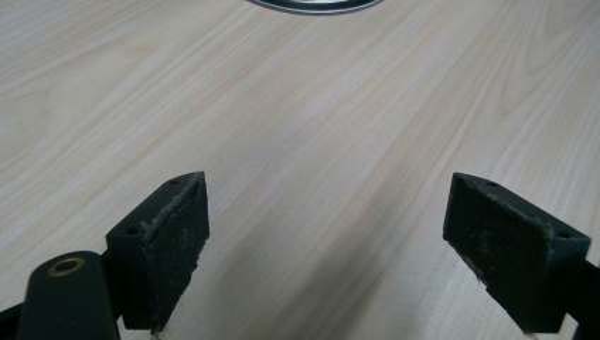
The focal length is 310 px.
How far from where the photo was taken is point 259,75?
0.539 feet

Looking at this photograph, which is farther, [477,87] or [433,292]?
[477,87]

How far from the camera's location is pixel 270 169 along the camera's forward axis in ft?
0.461

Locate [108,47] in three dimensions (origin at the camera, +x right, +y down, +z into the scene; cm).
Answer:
(-10.3, -6.6, 16.4)

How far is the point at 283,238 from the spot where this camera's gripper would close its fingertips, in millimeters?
30

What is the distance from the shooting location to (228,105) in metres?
0.154

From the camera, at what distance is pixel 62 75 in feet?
0.506

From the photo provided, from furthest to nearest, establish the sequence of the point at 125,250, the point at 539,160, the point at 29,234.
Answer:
the point at 539,160 > the point at 29,234 > the point at 125,250

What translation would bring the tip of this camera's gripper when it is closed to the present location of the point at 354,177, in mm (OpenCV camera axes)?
(15, -4, 29)

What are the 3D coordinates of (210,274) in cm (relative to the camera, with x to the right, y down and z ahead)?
(-3.5, 4.1, 12.0)

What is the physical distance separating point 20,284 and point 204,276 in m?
0.067

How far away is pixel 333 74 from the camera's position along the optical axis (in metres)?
0.169

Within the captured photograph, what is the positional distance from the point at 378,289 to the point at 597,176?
130mm

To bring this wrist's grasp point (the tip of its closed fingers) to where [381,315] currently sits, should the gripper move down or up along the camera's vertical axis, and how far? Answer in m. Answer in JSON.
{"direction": "down", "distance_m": 0.048}

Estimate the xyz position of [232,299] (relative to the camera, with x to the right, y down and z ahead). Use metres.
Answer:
(-0.026, 0.049, 0.116)

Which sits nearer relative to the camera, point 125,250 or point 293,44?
point 125,250

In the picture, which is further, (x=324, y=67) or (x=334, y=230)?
(x=324, y=67)

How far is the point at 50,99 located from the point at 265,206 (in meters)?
0.118

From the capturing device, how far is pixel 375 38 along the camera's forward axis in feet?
0.605

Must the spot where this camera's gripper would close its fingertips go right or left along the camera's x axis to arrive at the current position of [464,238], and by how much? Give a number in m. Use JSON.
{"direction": "right", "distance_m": 0.038}

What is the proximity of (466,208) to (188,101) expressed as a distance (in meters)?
0.131

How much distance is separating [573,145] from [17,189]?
26.5 centimetres

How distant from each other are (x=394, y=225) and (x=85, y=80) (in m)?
0.166

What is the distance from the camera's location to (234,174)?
138 mm

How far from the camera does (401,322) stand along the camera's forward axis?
117 millimetres

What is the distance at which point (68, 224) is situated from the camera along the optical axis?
0.405 feet

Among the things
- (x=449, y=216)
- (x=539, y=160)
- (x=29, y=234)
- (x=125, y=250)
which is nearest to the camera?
(x=125, y=250)
